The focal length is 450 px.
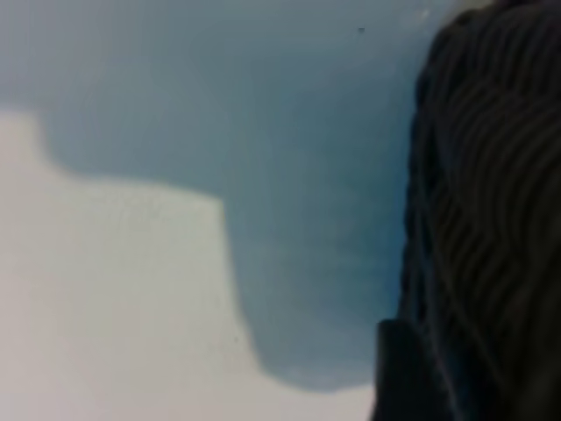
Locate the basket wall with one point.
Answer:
(491, 175)

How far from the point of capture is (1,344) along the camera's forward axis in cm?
15.9
